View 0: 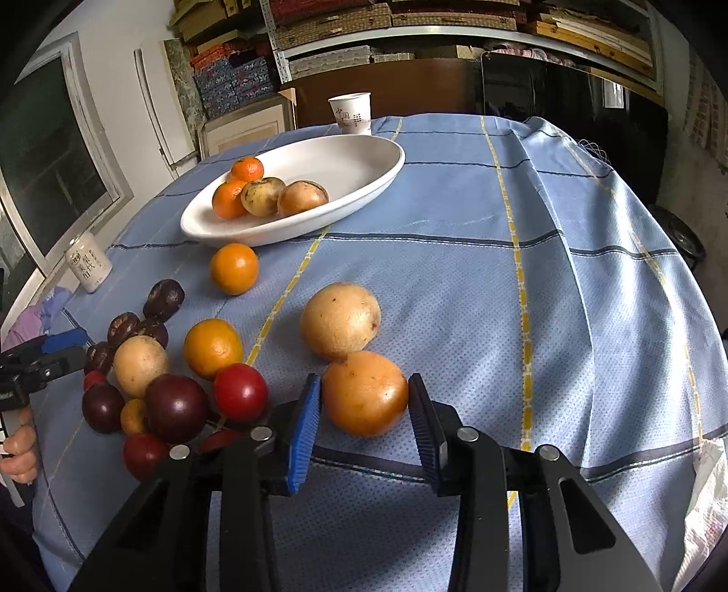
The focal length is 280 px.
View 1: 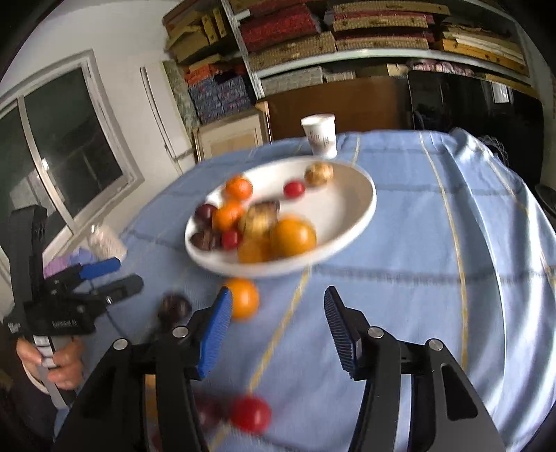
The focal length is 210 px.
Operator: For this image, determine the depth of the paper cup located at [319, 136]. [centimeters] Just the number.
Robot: 39.7
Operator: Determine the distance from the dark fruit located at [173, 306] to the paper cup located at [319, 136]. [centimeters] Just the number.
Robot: 39.4
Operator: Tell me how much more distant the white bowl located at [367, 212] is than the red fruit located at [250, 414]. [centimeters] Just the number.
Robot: 10.0
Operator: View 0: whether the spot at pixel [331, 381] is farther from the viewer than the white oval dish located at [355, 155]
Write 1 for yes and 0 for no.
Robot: 0
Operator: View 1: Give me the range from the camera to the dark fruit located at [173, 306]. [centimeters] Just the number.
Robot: 19.7
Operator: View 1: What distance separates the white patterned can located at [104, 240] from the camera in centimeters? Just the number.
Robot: 30.9
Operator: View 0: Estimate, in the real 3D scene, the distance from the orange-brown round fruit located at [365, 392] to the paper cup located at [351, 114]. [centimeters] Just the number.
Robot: 45.3
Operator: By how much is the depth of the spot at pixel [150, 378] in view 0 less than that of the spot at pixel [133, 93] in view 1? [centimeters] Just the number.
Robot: 82.2
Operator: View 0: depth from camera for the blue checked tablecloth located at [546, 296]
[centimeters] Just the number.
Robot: 14.6
